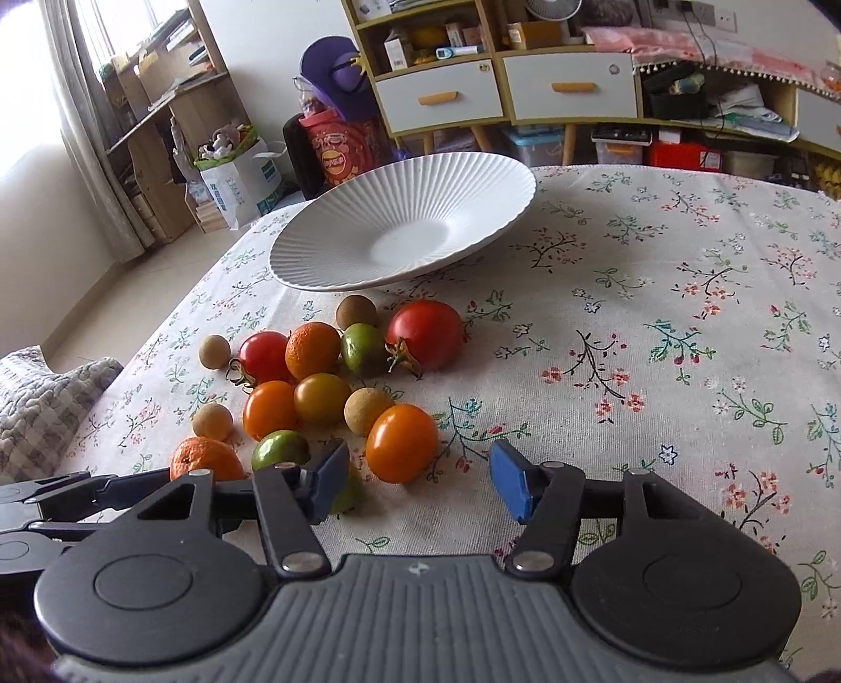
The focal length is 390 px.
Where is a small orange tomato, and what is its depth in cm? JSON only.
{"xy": [401, 446], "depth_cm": 15.7}
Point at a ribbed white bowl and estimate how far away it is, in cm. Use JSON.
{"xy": [404, 219], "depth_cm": 32.5}
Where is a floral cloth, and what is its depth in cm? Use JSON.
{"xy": [655, 319], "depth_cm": 18.9}
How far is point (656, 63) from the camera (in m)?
0.648
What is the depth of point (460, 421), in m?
0.182
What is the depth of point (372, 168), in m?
1.274
